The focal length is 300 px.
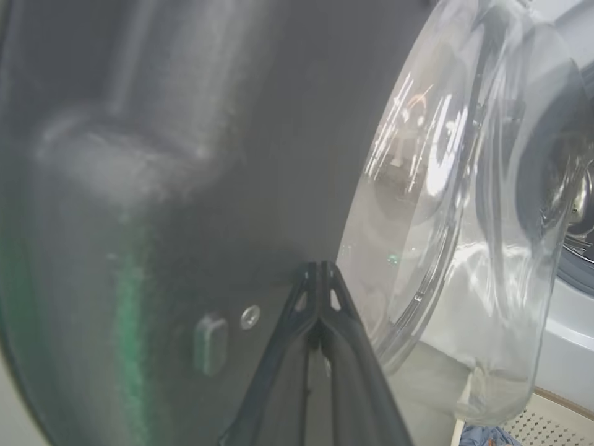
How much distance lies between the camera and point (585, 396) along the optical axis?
419 mm

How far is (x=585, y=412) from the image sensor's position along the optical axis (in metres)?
0.412

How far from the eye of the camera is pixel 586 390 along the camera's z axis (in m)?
0.420

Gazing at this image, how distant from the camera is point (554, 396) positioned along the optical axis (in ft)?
1.414

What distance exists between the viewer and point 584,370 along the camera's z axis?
0.416 m

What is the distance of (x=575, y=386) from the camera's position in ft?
1.403

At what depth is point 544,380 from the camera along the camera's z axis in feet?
1.491
